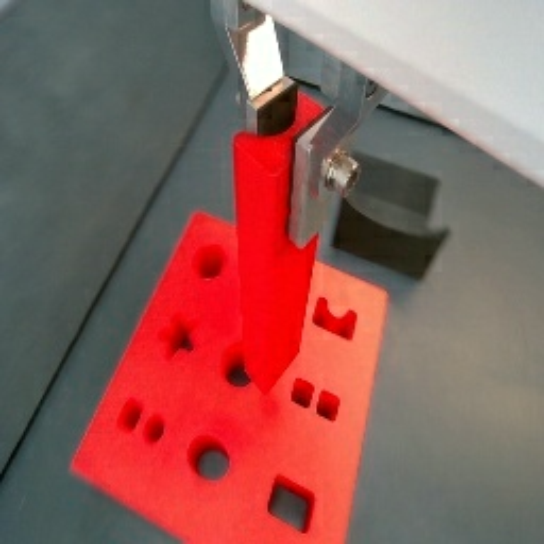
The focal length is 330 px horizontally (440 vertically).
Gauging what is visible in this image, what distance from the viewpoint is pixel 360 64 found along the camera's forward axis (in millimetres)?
72

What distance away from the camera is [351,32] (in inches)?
2.75

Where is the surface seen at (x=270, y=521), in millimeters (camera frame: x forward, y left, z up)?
(266, -4, -149)

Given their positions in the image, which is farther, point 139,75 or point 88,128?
point 139,75

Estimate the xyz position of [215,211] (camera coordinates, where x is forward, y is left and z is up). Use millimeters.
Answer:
(459, 69, 65)

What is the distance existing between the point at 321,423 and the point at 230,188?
28.1 cm

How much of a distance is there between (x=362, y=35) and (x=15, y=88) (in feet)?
1.193

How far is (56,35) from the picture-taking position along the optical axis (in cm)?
32.7

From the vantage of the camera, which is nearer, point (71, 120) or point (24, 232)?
point (24, 232)

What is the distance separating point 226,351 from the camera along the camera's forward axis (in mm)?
326

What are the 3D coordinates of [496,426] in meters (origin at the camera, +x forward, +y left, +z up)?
(0.344, -0.241, -0.119)

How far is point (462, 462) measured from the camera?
33.0 cm

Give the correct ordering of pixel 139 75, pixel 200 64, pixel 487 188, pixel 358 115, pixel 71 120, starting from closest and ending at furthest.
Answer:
pixel 358 115 < pixel 71 120 < pixel 139 75 < pixel 487 188 < pixel 200 64

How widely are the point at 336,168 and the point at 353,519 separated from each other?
0.288 m

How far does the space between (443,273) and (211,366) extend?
0.303 metres

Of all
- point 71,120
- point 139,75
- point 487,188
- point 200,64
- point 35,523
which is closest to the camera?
point 35,523

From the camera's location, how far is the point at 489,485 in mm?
322

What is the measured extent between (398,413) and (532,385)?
154 mm

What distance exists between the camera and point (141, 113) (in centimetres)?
43.3

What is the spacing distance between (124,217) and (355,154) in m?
0.315

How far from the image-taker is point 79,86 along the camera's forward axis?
35.4cm

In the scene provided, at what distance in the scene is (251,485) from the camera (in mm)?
276
